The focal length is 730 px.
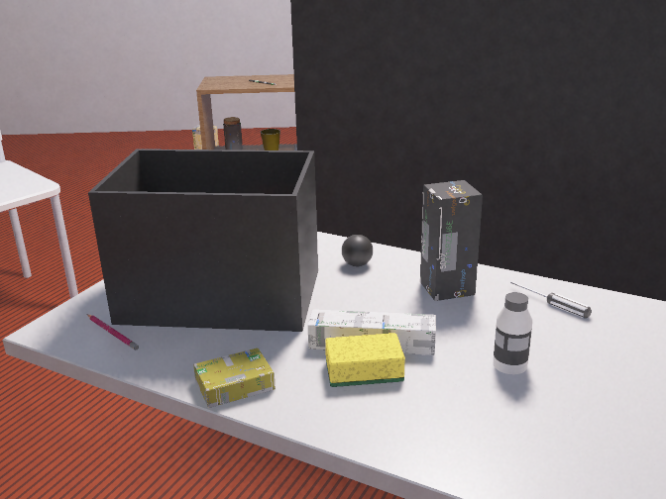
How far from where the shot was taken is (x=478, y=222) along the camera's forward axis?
3.733 ft

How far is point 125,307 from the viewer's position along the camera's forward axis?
3.674 feet

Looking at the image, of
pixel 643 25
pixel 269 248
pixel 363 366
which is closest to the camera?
pixel 363 366

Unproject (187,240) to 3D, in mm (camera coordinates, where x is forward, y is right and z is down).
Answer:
(1058, -210, -14)

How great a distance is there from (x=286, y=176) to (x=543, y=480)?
62.5cm

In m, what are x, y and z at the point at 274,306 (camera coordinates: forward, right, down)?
(1.092, -0.088, 0.085)

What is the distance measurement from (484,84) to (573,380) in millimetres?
750

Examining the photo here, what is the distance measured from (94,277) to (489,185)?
1.721 metres

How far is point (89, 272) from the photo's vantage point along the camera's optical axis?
280.8cm

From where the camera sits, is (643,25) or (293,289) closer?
(293,289)

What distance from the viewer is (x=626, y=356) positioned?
40.53 inches

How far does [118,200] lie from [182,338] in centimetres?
22.5

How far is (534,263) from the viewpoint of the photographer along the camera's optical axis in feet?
5.349

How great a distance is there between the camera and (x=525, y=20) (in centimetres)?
143.4

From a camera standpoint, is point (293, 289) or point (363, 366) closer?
point (363, 366)

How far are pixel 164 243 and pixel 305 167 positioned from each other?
0.240 meters

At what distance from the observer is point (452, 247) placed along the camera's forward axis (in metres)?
1.145

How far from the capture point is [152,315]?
1.121 metres

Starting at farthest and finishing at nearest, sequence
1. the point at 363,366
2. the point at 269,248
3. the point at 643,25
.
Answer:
1. the point at 643,25
2. the point at 269,248
3. the point at 363,366

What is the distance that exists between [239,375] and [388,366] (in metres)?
0.197

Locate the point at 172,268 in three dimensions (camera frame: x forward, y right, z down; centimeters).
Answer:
(108.2, -23.7, 2.9)

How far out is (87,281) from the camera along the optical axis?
8.997 ft
